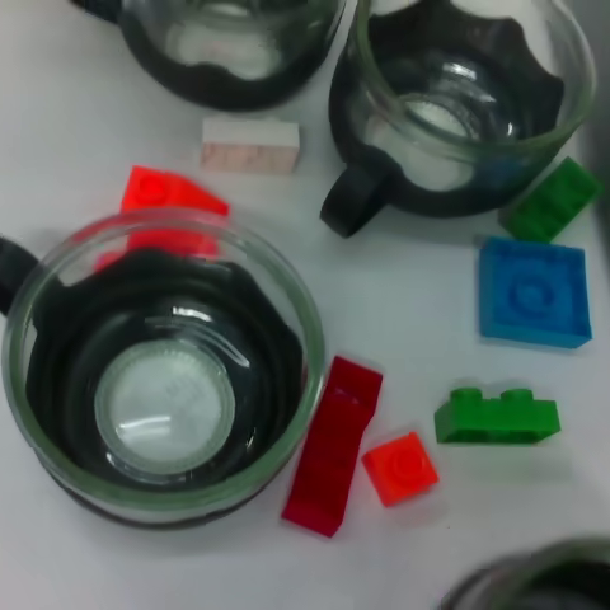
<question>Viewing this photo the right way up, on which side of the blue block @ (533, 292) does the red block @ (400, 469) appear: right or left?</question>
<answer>left</answer>
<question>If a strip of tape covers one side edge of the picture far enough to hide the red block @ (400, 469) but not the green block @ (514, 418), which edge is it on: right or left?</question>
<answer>left</answer>
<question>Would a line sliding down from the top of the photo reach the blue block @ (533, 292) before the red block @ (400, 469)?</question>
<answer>yes</answer>
